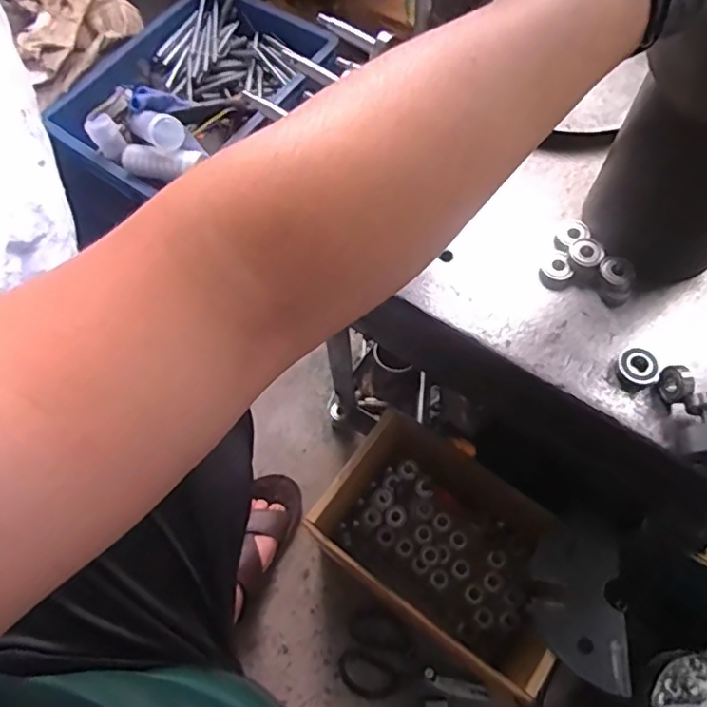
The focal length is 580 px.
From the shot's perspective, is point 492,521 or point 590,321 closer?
point 590,321

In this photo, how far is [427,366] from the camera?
0.91 meters

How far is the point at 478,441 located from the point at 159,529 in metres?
0.52

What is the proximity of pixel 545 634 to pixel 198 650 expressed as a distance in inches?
15.04

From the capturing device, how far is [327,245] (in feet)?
0.73

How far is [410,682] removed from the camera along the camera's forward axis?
80.0 centimetres

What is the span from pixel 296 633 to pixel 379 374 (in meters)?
0.41

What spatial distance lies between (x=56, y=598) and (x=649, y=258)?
550 mm

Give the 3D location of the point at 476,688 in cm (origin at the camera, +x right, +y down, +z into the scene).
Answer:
(17.0, 46.2, 79.7)

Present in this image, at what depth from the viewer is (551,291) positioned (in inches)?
21.26

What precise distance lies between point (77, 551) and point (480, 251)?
0.45m

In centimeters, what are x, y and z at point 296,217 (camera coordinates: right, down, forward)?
(-2.1, -5.0, 21.2)

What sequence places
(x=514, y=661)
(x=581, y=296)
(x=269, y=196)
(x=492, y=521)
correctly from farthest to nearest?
(x=492, y=521)
(x=514, y=661)
(x=581, y=296)
(x=269, y=196)

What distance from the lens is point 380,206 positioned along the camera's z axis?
0.741ft

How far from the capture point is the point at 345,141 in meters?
0.22

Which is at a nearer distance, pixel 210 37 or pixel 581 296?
pixel 581 296

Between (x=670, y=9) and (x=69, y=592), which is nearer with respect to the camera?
(x=670, y=9)

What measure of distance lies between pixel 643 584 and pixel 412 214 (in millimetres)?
791

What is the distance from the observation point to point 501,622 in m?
0.79

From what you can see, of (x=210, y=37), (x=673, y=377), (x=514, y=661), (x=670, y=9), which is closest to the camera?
(x=670, y=9)

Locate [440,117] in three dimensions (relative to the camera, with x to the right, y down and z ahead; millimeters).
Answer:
(35, -96, 234)

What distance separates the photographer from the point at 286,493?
35.24 inches

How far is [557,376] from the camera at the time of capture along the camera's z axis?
1.645 ft
